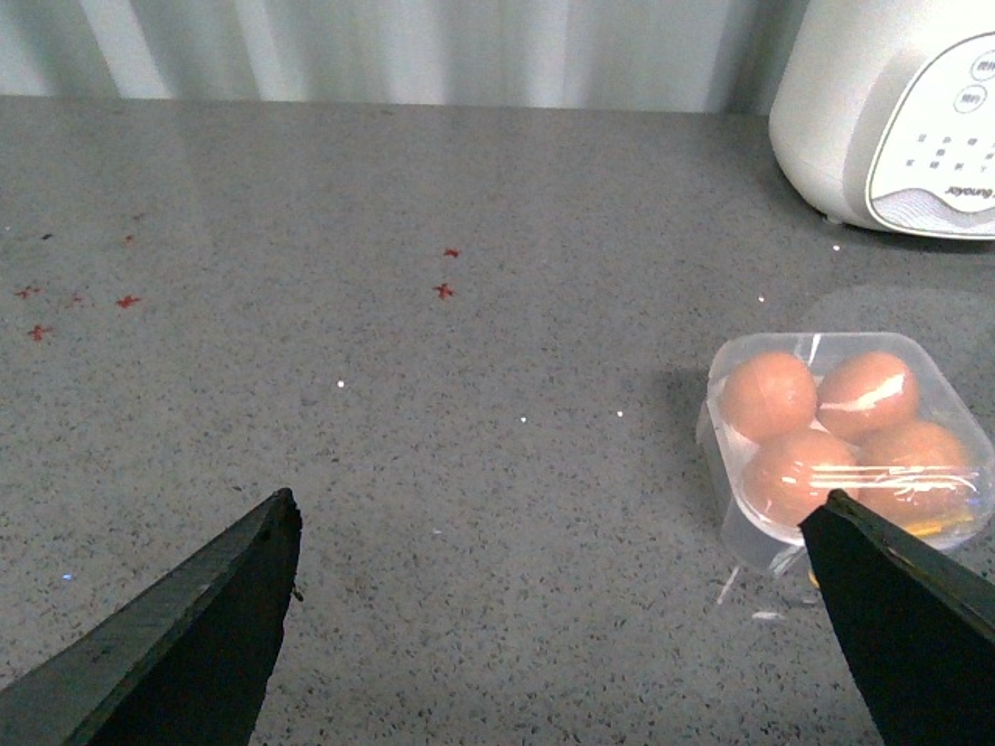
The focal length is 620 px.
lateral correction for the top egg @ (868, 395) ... Right
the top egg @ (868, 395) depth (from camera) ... 27.6 cm
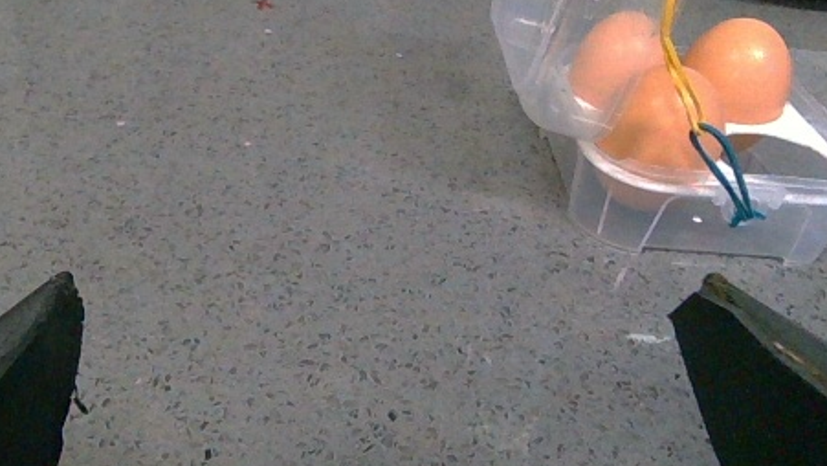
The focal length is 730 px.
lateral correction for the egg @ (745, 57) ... Right
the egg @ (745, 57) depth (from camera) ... 28.2 cm
